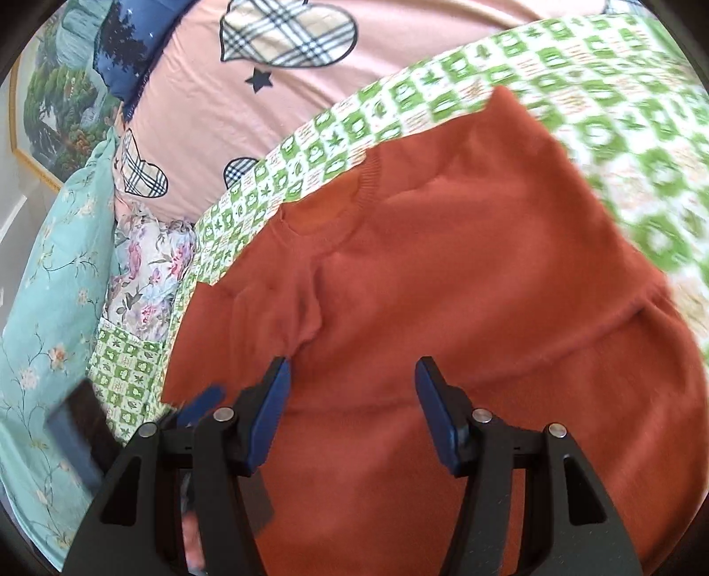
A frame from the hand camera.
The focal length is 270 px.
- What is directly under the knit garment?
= A green and white patterned cloth
- What's the depth of pixel (191, 149) in this frame? (Unit: millimeters) Number only.
= 417
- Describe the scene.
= A rust-orange garment lies across a green and white patterned cloth, with gripper jaws reaching in from the bottom. Behind it are pink fabric with plaid hearts, a floral cushion and a dark blue fabric item. On the left are light blue floral fabric and part of a framed landscape picture.
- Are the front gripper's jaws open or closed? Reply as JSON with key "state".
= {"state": "open"}
- Looking at this photo, what's the depth of the rust-orange knit sweater @ (443, 266)? (Unit: millimeters) Number only.
= 181
